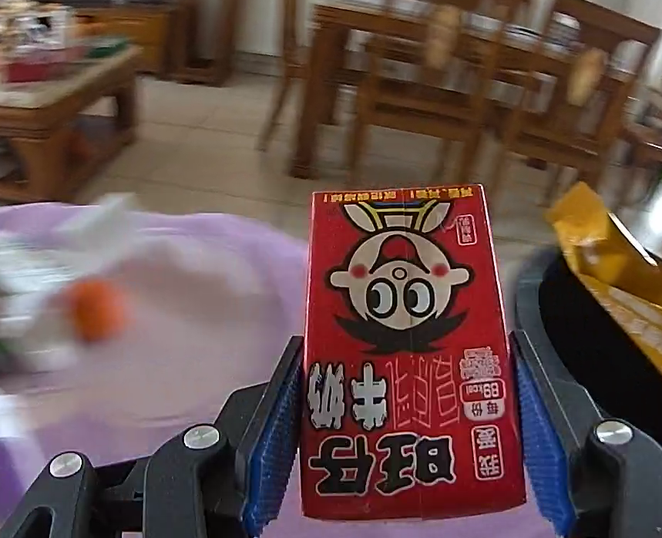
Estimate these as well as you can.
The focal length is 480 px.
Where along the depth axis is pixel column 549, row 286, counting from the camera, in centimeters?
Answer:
around 37.1 centimeters
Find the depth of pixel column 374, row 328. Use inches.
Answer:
around 4.4 inches
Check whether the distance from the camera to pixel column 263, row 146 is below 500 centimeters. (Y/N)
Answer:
Y
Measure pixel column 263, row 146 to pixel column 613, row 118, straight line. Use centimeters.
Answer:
around 151.8 centimeters
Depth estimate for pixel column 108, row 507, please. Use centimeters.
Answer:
around 7.7 centimeters
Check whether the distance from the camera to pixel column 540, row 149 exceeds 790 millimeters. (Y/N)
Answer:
Y
